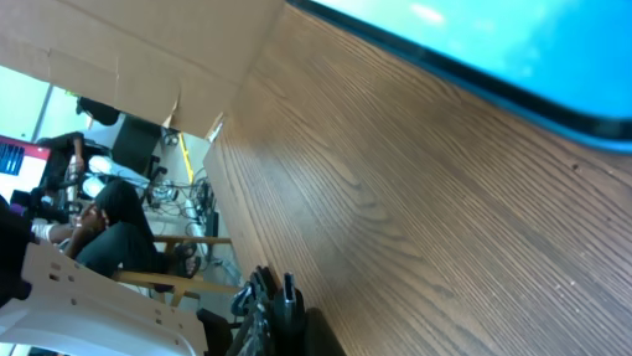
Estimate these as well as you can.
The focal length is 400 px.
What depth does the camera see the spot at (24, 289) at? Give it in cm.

25.1 cm.

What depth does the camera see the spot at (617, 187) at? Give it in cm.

30.1 cm.

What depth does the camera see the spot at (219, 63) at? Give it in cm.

80.6 cm.

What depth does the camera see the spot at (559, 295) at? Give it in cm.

31.0 cm.

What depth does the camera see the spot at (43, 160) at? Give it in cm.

234.6 cm.

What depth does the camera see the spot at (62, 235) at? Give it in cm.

175.2 cm.

